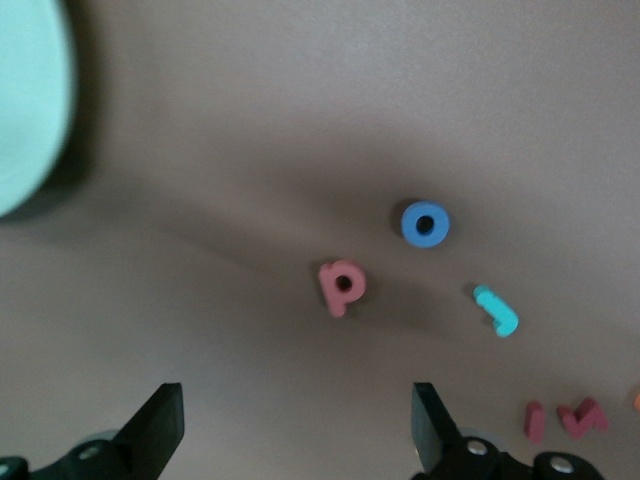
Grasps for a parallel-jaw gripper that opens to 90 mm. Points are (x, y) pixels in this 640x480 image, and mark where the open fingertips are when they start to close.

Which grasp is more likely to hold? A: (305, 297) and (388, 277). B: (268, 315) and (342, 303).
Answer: A

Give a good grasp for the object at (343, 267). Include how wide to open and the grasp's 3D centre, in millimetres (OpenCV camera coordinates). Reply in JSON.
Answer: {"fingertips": [[308, 294], [384, 276]], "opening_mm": 47, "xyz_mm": [13, 25, 230]}

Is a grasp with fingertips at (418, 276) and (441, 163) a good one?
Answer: Yes

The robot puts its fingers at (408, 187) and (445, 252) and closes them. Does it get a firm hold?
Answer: Yes

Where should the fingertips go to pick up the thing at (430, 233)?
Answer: [[385, 241], [464, 202]]

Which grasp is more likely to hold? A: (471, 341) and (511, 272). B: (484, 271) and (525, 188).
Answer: A

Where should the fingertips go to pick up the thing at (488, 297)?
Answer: [[486, 271], [504, 343]]

